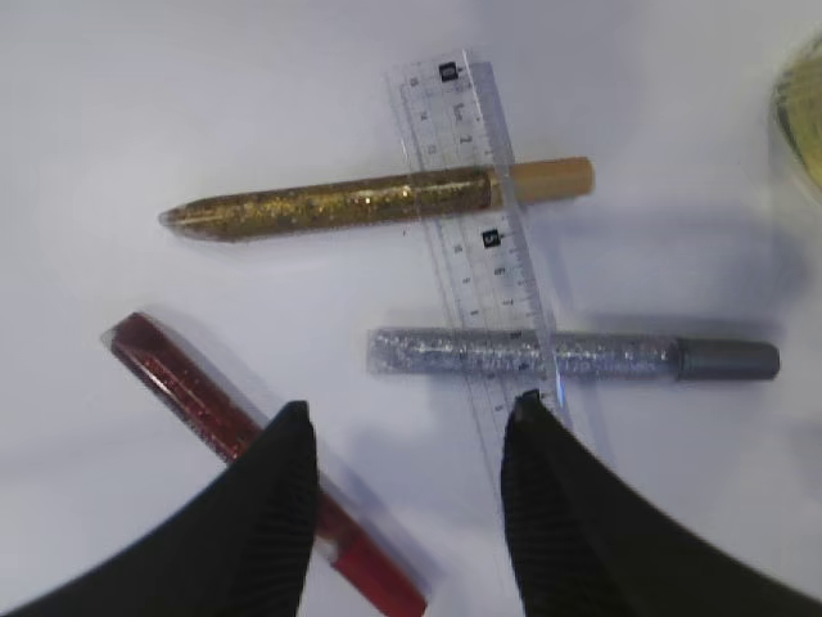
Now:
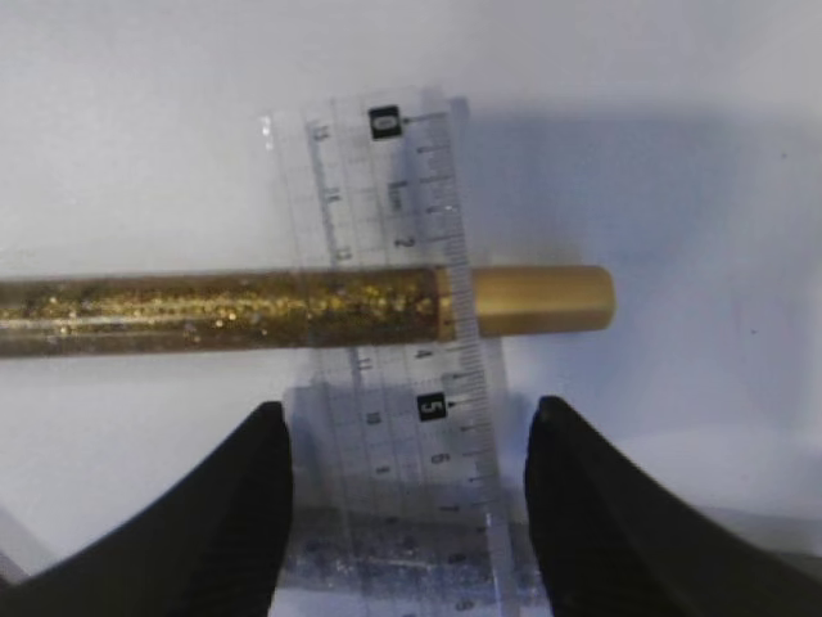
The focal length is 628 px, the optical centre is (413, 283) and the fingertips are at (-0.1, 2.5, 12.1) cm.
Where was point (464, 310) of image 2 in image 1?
[507, 192]
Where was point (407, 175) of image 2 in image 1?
[465, 106]
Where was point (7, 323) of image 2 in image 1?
[264, 214]
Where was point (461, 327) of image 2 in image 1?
[507, 202]
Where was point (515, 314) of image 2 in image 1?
[538, 192]
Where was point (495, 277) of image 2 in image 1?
[523, 170]
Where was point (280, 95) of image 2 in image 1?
[389, 61]
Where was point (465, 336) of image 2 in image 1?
[509, 207]
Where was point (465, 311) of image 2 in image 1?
[508, 192]
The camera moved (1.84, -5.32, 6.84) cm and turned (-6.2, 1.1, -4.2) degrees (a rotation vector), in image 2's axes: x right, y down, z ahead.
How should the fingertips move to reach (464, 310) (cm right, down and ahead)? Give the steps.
Match in image 1: (507, 192)
Lens distortion: small
Without the rotation = (507, 192) rotated by (6.2, -1.1, 4.2) degrees = (506, 129)
Parallax in y = 129 - 310 = -181 px
Pixels from centre = 129 - 283 = -154 px
Depth = (focal length × move down - pixels from centre × move ahead) / parallax = (628 × (-5.32) - (-154) × 6.84) / (-181) = (-3340.96 - (-1053.36)) / (-181) = -2287.6 / (-181) = 12.6 cm
Right of the camera = (x - centre x) × depth / focal length = (464 - 413) × 12.6 / 628 = 1.0 cm
Down from the camera = (y - centre y) × depth / focal length = (310 - 283) × 12.6 / 628 = 0.5 cm
From the fingertips = (right, down, depth) - fingertips = (1.0, 0.5, 12.6) - (-0.1, 2.5, 12.1) = (1.1, -2.0, 0.5) cm
Between the fingers? maybe
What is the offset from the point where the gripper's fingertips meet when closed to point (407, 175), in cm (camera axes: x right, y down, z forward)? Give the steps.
Match in image 1: (465, 106)
Lens distortion: small
Without the rotation = (465, 106) rotated by (6.2, -1.1, 4.2) degrees = (470, 35)
Parallax in y = 35 - 175 = -140 px
Pixels from centre = 35 - 283 = -248 px
Depth = (focal length × move down - pixels from centre × move ahead) / parallax = (628 × (-5.32) - (-248) × 6.84) / (-140) = (-3340.96 - (-1696.32)) / (-140) = -1644.64 / (-140) = 11.7 cm
Right of the camera = (x - centre x) × depth / focal length = (407 - 413) × 11.7 / 628 = -0.1 cm
Down from the camera = (y - centre y) × depth / focal length = (175 - 283) × 11.7 / 628 = -2.0 cm
From the fingertips = (right, down, depth) - fingertips = (-0.1, -2.0, 11.7) - (-0.1, 2.5, 12.1) = (0.0, -4.5, -0.4) cm
Between the fingers? no
